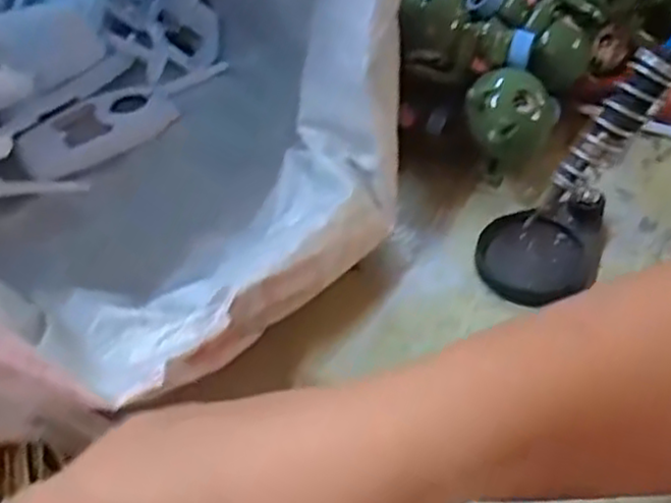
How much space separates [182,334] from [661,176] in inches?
12.95

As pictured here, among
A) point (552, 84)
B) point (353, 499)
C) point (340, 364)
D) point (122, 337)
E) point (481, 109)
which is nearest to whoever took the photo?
point (353, 499)

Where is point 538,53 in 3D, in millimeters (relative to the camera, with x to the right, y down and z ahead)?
(135, -132, 494)

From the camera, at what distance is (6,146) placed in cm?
48.5

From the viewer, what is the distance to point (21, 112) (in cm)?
53.8

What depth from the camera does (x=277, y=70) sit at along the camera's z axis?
57.4cm

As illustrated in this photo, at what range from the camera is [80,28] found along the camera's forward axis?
53.4 centimetres

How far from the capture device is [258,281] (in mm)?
372

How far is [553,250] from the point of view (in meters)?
0.452

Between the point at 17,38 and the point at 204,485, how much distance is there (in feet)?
1.377

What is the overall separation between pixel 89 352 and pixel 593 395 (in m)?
0.245

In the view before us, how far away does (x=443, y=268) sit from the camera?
0.458 meters

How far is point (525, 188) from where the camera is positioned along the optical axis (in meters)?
0.495

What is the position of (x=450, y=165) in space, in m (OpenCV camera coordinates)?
(0.080, -0.060, 0.516)

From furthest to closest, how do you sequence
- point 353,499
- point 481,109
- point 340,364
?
point 481,109, point 340,364, point 353,499

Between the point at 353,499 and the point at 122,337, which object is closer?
the point at 353,499

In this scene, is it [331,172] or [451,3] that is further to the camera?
[451,3]

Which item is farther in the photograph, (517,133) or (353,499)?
(517,133)

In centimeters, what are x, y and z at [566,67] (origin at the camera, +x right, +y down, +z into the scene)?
(15.8, -12.5, 50.4)

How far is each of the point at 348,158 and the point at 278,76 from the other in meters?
0.170

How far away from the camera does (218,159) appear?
531mm

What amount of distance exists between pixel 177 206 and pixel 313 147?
0.384 feet
